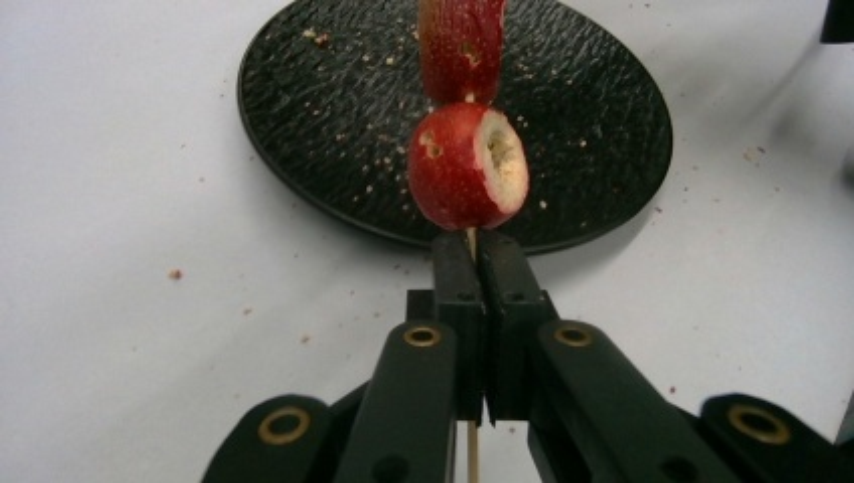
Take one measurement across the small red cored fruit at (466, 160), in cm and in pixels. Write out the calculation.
True span ≈ 2.4 cm
Edge pixels: (461, 102), (473, 227)
Span in the image = √((473 - 461)² + (227 - 102)²) = 126 px
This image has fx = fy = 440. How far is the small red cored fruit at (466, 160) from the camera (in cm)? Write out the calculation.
Depth = focal length × true span / span in the image = 440 × 2.4 / 126 = 8.4 cm
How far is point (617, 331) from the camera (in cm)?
17.1
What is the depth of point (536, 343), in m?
0.071
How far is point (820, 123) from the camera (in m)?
0.263
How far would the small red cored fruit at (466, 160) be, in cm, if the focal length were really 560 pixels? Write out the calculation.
Depth = focal length × true span / span in the image = 560 × 2.4 / 126 = 10.7 cm
